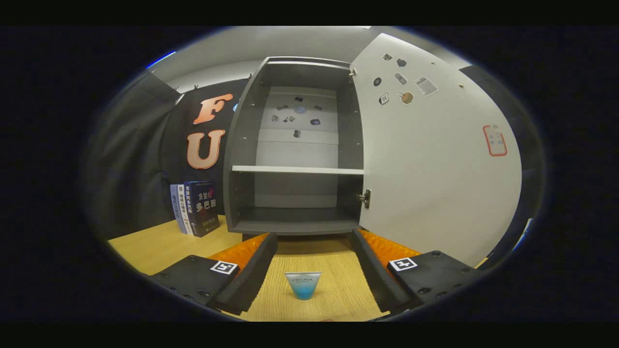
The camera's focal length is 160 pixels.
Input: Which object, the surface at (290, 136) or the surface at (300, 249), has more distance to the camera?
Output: The surface at (290, 136).
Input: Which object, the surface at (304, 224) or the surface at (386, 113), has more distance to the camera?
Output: The surface at (304, 224).
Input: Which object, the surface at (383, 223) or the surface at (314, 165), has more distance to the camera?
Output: The surface at (314, 165).
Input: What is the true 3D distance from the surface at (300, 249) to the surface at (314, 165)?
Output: 426mm.
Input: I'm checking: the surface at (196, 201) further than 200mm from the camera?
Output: Yes.
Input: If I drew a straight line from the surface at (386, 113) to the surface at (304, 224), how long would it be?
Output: 435mm.
